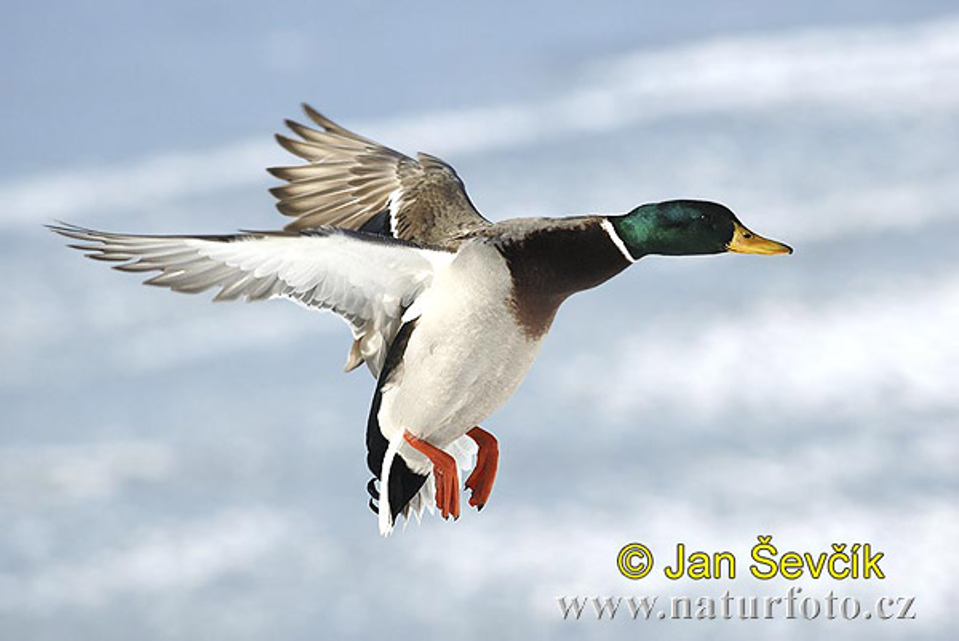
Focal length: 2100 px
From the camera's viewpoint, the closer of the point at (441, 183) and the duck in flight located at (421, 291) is the duck in flight located at (421, 291).
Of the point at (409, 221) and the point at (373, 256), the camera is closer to the point at (373, 256).
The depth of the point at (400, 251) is 1.63 metres.
